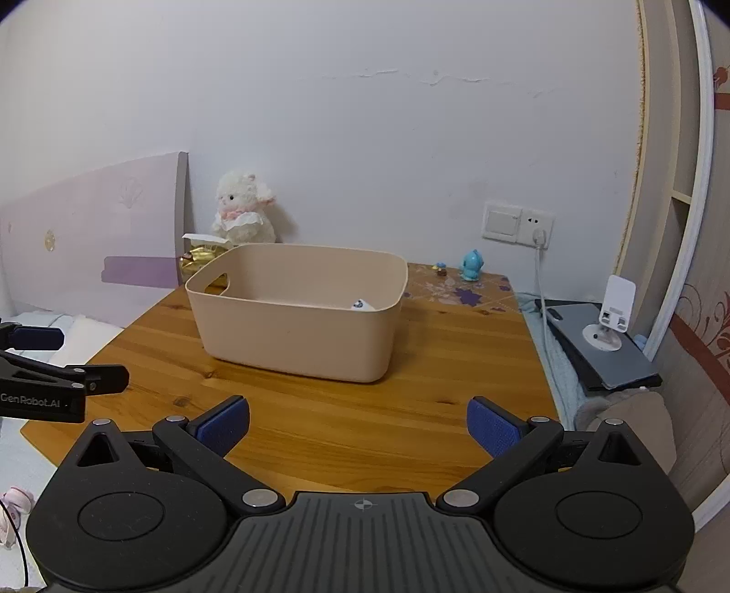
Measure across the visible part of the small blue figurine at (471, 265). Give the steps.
Actual span ~ 7.5 cm
Opposite edges: (467, 281), (476, 249)
Span in pixels = sqrt((476 - 467)**2 + (281 - 249)**2) = 33 px
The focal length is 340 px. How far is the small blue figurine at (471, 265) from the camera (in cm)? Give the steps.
Distance = focal length * actual span / span in pixels = 340 * 7.5 / 33 = 77.3 cm
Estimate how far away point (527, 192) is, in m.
0.692
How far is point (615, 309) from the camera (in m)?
0.544
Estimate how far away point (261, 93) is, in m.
0.679
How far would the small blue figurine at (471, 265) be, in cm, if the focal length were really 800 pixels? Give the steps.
Distance = focal length * actual span / span in pixels = 800 * 7.5 / 33 = 181.8 cm
